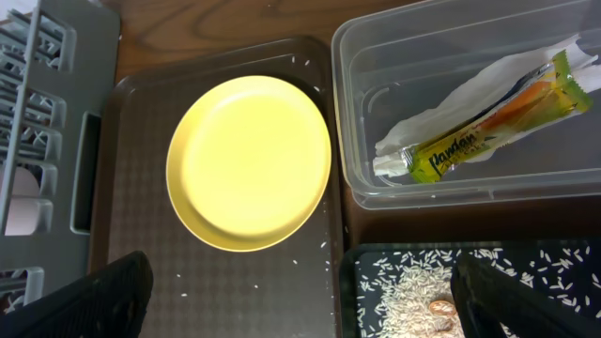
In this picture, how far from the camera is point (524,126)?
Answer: 228 mm
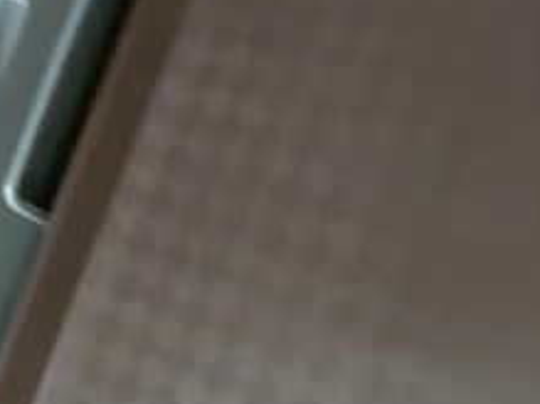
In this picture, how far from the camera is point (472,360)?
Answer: 244 mm
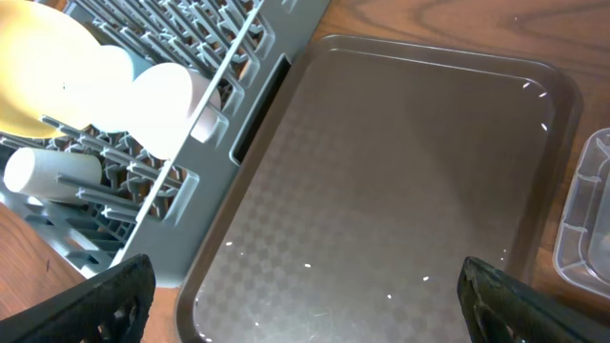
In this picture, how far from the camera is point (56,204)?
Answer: 418 mm
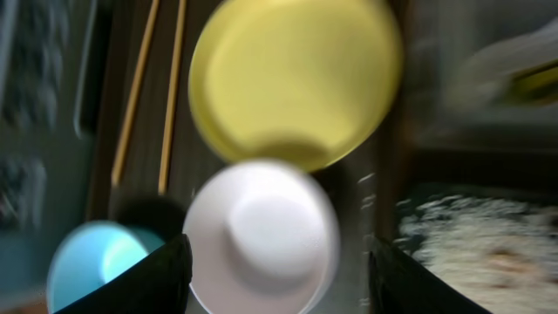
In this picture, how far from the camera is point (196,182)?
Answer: 281 mm
